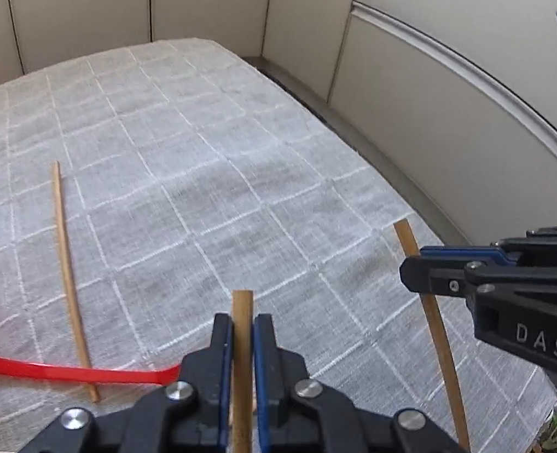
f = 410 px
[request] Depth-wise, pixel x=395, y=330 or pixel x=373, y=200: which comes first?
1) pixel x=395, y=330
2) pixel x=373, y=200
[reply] 1
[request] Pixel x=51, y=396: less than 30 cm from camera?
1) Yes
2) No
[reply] 1
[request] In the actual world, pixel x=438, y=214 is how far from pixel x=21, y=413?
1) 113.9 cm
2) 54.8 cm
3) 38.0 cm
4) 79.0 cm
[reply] 4
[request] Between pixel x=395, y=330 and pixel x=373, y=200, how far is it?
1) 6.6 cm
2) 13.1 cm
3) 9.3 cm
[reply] 2
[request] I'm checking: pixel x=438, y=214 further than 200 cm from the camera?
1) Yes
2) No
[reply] 2
